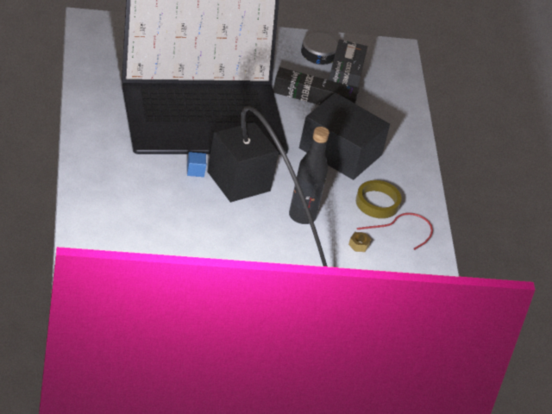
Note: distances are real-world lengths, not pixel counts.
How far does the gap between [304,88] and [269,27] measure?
0.158m

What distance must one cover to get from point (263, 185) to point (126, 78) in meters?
0.433

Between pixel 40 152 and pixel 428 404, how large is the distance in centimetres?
176.2

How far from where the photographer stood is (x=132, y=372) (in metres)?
3.403

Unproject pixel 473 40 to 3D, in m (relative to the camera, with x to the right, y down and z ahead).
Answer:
(0.599, -0.502, 5.592)

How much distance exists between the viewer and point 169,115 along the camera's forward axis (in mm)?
4033

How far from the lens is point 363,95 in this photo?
421.1 cm

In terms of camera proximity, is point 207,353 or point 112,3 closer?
point 207,353

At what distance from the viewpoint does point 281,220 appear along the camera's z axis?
3.862 m

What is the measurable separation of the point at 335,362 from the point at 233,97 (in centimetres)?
89.8

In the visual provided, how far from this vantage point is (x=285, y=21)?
5.517 meters

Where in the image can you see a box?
(347, 134)

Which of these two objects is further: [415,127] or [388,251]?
[415,127]

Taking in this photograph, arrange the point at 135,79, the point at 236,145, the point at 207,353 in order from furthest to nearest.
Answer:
the point at 135,79 → the point at 236,145 → the point at 207,353

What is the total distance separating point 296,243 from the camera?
381.7 centimetres

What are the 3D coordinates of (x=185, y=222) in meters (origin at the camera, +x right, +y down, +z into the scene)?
(-0.186, 0.031, 3.812)

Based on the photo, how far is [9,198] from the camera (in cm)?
477.3

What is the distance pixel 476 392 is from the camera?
349.3 centimetres
